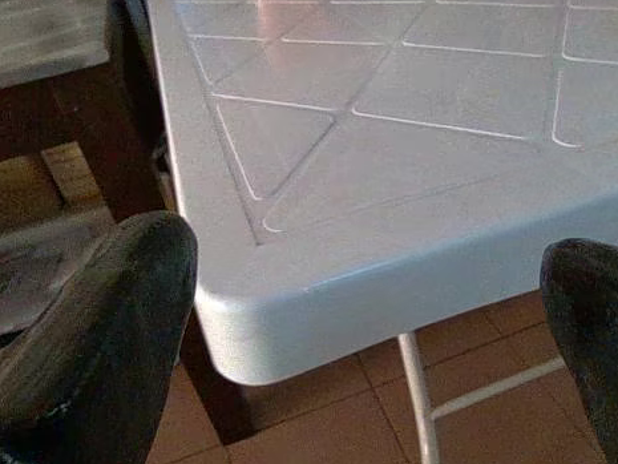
Operator: please estimate depth for the point at (425, 319)
Give it in inches. Use a full sentence.
Robot: Relative to the camera, the point at (425, 319) sits at a depth of 8.5 inches.
Operator: which one is more distant the point at (126, 451) or the point at (374, 306)
Use a full sentence.
Robot: Of the two, the point at (126, 451) and the point at (374, 306), the farther is the point at (374, 306).
Operator: Quick check: how far is the point at (133, 420) from the point at (374, 306)? Give it in inches. Use a full sentence.
Robot: The distance of the point at (133, 420) from the point at (374, 306) is about 5.4 inches.
Operator: What's the distance from my viewpoint to the point at (263, 257)? Give it in inches. Use a full sentence.
Robot: Looking through the camera, the point at (263, 257) is about 8.6 inches away.
